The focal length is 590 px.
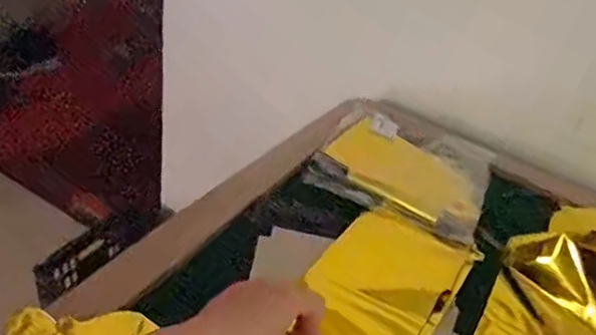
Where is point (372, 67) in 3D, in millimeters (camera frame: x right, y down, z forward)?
(98, -131, 780)

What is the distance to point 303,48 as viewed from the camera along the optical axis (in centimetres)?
70.5

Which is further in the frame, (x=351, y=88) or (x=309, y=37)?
(x=351, y=88)

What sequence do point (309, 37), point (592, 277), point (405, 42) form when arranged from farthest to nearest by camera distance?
point (405, 42)
point (309, 37)
point (592, 277)

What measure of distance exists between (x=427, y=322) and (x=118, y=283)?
310mm

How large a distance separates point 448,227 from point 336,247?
0.503 feet

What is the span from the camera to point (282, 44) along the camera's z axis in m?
0.679

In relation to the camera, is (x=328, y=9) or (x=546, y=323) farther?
(x=328, y=9)

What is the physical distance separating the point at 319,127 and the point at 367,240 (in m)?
0.201

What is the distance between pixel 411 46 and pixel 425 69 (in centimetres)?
4.0

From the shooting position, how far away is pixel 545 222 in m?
0.793

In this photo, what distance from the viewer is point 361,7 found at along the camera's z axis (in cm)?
73.3

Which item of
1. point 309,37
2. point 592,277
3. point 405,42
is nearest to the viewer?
point 592,277

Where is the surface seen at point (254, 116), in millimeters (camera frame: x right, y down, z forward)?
(-51, -60, 700)

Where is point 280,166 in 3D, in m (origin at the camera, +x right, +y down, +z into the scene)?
(-0.022, -0.001, 0.739)

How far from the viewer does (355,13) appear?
73.3 centimetres

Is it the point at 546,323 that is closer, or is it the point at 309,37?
the point at 546,323

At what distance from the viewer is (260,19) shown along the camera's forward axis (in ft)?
2.116

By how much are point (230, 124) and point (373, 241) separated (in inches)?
8.26

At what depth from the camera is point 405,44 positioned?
78.3 cm

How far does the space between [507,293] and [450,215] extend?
0.371ft

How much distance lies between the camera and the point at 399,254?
0.664 meters

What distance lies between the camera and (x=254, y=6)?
0.633 metres
